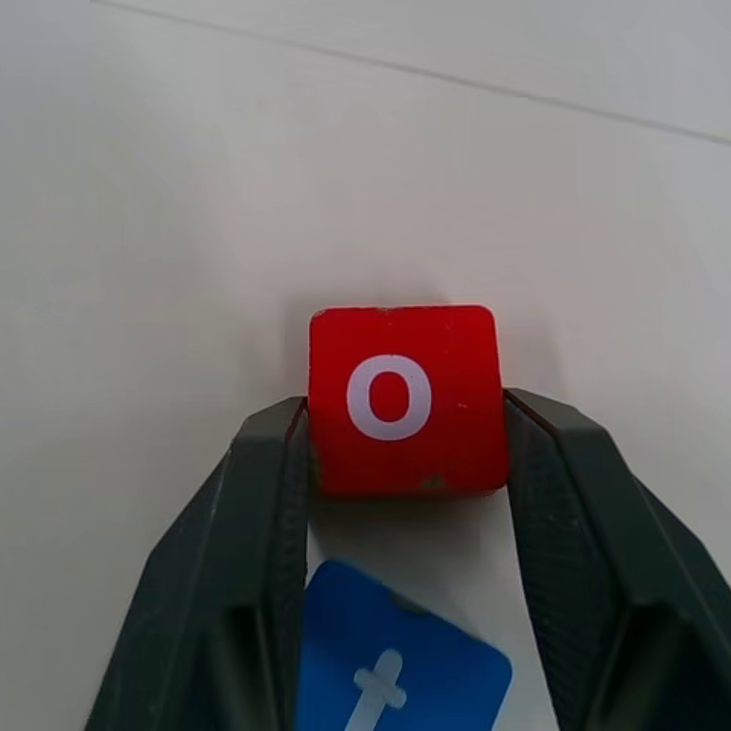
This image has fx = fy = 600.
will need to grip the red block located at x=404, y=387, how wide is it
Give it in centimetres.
3

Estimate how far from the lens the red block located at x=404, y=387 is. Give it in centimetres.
10

